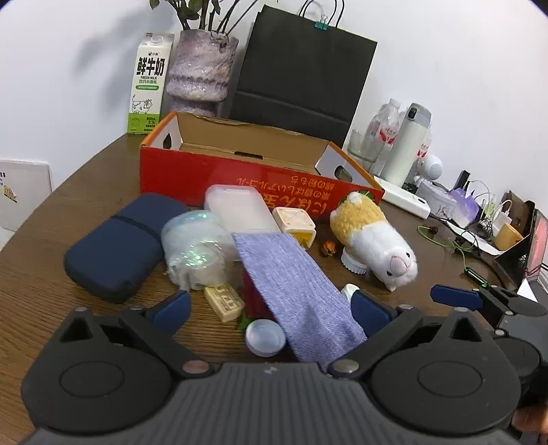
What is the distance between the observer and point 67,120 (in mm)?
505

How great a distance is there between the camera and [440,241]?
43.6 cm

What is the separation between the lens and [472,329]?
0.219ft

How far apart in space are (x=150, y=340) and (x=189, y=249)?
109 millimetres

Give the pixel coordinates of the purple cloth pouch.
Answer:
(298, 291)

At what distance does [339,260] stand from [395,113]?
50.1cm

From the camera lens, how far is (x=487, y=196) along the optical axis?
764 millimetres

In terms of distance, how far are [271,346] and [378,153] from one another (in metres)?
0.539

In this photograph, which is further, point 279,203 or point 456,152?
point 456,152

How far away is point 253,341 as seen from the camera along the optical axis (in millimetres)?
161

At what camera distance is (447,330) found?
0.221ft

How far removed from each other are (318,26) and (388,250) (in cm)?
46.3

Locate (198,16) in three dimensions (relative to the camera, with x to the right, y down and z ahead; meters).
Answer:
(-0.139, -0.403, 0.343)

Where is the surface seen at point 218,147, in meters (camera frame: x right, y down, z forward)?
(-0.107, -0.164, 0.484)

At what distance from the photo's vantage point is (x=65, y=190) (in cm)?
25.9

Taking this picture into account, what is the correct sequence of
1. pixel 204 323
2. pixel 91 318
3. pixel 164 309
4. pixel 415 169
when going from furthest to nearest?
1. pixel 415 169
2. pixel 204 323
3. pixel 164 309
4. pixel 91 318

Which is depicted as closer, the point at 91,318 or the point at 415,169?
the point at 91,318

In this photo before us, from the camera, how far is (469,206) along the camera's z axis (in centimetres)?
54.1
